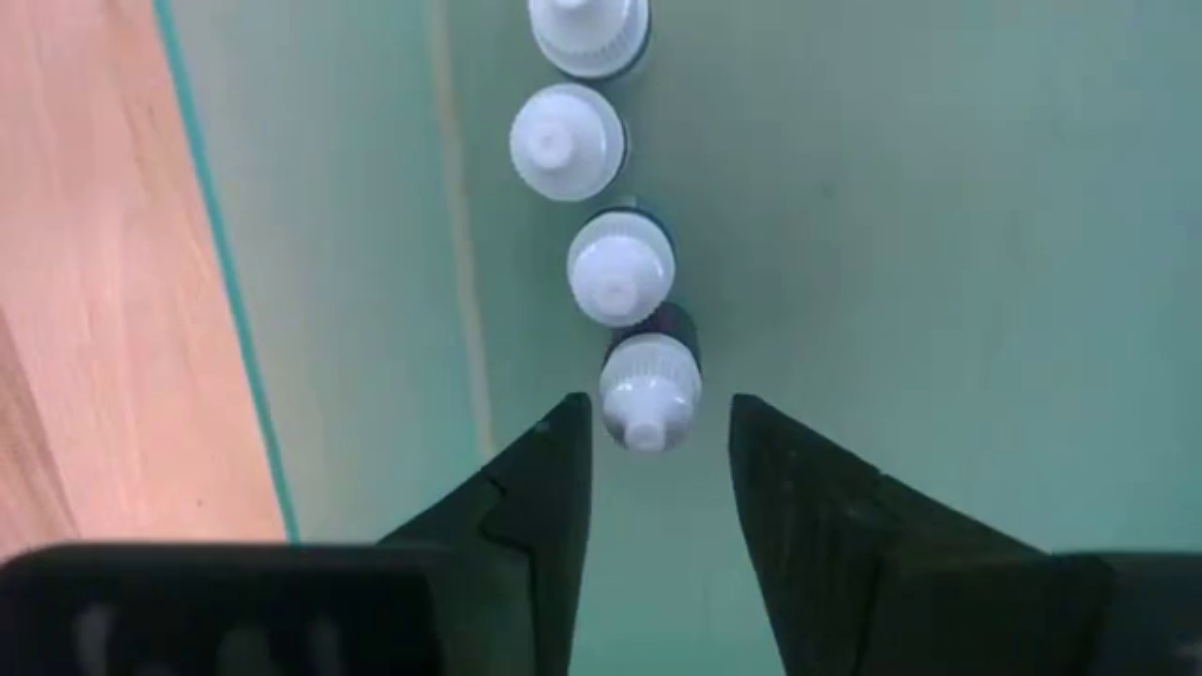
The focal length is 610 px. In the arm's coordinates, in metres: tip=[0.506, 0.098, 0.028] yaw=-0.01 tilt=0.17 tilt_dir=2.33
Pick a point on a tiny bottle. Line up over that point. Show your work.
Tiny bottle: at (620, 252)
Spot straight below the gripper: (660, 386)
Offset right in the picture ≈ -0.006 m
Offset up in the picture ≈ 0.035 m
Picture right, in the arm's axes = (cos(yaw), sin(yaw)) = (cos(-0.01), sin(-0.01)) = (1.000, -0.010)
Picture up, in the arm's axes = (-sin(yaw), cos(yaw)) = (0.010, 1.000)
Move = offset right * picture right + offset up * picture up = -0.006 * (1.000, -0.010) + 0.035 * (0.010, 1.000) = (-0.006, 0.035) m
New position = tip + move = (0.506, 0.098) + (-0.006, 0.035) = (0.500, 0.133) m
Distance to move = sqrt((-0.006)^2 + 0.035^2) = 0.036 m
Lined up before moving (within 0.02 m)? 0.036 >= 0.02, so no
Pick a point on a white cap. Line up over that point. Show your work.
White cap: at (566, 134)
Spot straight below the gripper: (660, 386)
Offset right in the picture ≈ -0.014 m
Offset up in the picture ≈ 0.052 m
Picture right, in the arm's axes = (cos(yaw), sin(yaw)) = (cos(-0.01), sin(-0.01)) = (1.000, -0.010)
Picture up, in the arm's axes = (-sin(yaw), cos(yaw)) = (0.010, 1.000)
Move = offset right * picture right + offset up * picture up = -0.014 * (1.000, -0.010) + 0.052 * (0.010, 1.000) = (-0.013, 0.052) m
New position = tip + move = (0.506, 0.098) + (-0.013, 0.052) = (0.493, 0.150) m
Distance to move = sqrt((-0.013)^2 + 0.052^2) = 0.054 m
Lined up before moving (within 0.02 m)? 0.054 >= 0.02, so no
